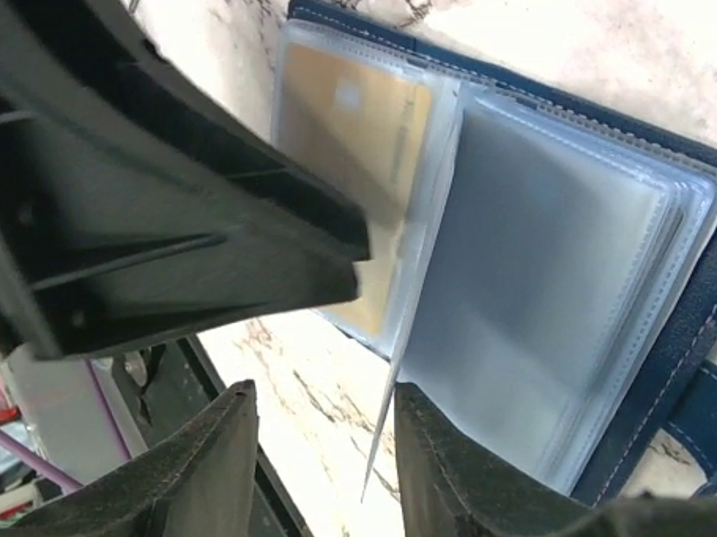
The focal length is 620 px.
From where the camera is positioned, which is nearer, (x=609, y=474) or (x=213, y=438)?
(x=213, y=438)

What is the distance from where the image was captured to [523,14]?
0.154 metres

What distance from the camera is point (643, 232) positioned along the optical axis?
132 millimetres

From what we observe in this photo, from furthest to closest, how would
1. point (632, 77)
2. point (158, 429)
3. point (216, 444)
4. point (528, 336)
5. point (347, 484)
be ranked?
1. point (158, 429)
2. point (347, 484)
3. point (528, 336)
4. point (632, 77)
5. point (216, 444)

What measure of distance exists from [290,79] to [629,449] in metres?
0.147

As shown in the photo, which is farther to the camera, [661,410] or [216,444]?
[661,410]

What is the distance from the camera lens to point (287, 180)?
0.173 meters

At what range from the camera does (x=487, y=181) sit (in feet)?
0.522

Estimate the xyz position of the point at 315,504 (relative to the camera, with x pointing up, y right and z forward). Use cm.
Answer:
(-11.2, -2.0, 28.6)

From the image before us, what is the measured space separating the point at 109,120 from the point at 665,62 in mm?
120

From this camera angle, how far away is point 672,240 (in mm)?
129

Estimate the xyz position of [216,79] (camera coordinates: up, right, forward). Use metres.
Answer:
(0.079, -0.060, 0.265)

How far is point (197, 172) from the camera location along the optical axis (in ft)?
0.479

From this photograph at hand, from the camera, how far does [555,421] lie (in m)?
0.157

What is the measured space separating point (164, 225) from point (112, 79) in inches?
1.84

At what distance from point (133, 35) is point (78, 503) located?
0.450ft

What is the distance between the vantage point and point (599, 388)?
5.74 inches

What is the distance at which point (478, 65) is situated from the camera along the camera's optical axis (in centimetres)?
16.5

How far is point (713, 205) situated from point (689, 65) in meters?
0.030

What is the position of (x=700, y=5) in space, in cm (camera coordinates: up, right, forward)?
(5.2, 6.7, 12.5)

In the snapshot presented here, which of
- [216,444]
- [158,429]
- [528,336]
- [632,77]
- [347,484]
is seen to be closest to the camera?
[216,444]

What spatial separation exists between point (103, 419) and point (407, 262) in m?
0.430
